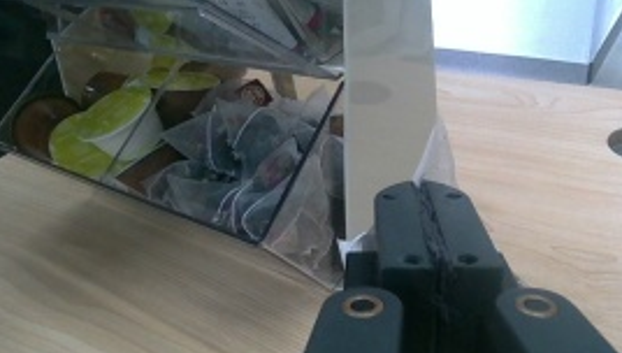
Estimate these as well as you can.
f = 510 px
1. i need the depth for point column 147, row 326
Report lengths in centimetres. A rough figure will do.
about 31 cm
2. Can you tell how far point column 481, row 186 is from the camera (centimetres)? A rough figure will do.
about 35 cm
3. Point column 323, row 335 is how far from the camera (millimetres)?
about 65 mm
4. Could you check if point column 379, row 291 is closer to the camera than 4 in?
yes
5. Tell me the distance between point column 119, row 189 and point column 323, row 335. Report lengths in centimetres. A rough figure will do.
about 25 cm
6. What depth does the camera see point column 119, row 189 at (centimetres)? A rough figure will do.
about 29 cm
